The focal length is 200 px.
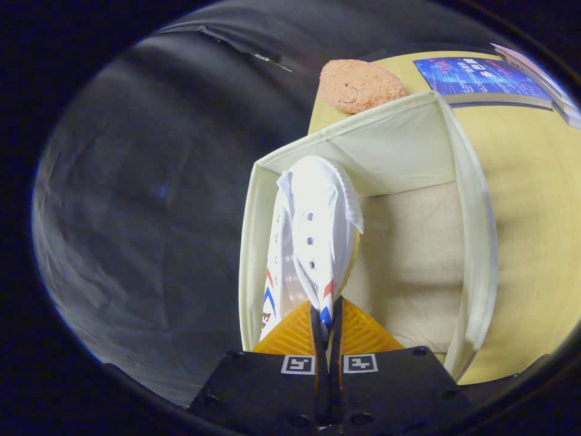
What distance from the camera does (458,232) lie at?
0.552ft

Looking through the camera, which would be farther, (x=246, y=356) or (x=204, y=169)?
(x=204, y=169)

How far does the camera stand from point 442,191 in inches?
7.46

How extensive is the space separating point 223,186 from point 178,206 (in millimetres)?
126

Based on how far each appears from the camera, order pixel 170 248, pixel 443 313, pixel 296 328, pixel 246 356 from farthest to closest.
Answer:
pixel 170 248 > pixel 443 313 > pixel 296 328 > pixel 246 356

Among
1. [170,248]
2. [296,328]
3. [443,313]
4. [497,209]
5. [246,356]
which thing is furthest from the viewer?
[170,248]

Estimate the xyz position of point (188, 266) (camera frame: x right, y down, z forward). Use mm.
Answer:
(-248, 126, 415)

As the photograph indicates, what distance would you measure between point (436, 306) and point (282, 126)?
0.628 metres

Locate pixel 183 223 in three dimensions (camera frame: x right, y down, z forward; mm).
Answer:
(-251, 12, 412)

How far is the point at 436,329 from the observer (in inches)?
6.30

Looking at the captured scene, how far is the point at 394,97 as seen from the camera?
0.214 m

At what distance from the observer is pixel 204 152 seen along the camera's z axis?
0.431 m

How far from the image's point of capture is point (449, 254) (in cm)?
17.2

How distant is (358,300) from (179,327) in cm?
45.2

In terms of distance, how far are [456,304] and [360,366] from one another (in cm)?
20.2

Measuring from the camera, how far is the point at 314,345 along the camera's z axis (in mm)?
78

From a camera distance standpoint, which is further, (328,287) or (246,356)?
(328,287)

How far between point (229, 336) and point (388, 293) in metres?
0.476

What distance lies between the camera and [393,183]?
21.5cm

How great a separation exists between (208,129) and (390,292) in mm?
547

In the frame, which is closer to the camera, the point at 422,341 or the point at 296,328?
the point at 296,328

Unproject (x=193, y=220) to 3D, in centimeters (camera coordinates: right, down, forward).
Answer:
(-22.9, 0.5, 42.9)

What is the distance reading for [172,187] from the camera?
1.288 ft
